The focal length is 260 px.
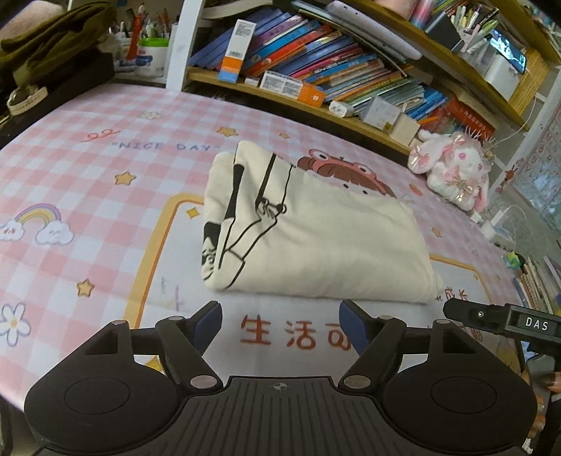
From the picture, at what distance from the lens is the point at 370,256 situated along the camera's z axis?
0.219m

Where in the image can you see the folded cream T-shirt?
[308, 238]

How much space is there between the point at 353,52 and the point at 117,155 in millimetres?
534

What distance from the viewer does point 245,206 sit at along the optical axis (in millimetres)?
211

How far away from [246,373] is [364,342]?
0.323ft

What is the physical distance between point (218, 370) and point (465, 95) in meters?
0.805

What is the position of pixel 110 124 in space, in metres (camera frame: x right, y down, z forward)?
(-0.265, -0.182, 0.315)

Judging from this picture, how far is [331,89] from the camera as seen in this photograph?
1.819 ft

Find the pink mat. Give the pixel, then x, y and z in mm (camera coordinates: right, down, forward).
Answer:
[87, 196], at (-203, -46, 215)

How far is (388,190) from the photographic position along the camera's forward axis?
450 mm

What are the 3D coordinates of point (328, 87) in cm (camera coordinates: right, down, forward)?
(11.6, -37.6, 55.3)

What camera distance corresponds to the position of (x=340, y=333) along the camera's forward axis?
0.701 ft

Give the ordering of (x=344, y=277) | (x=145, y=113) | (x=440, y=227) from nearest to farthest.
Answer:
(x=344, y=277) < (x=145, y=113) < (x=440, y=227)

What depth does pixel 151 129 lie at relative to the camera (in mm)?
335

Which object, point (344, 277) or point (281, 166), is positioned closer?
point (344, 277)

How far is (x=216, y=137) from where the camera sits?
37.2 cm

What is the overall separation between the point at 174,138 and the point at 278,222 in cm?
23.2

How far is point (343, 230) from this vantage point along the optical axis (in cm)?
24.1

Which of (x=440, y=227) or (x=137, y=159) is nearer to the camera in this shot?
(x=137, y=159)
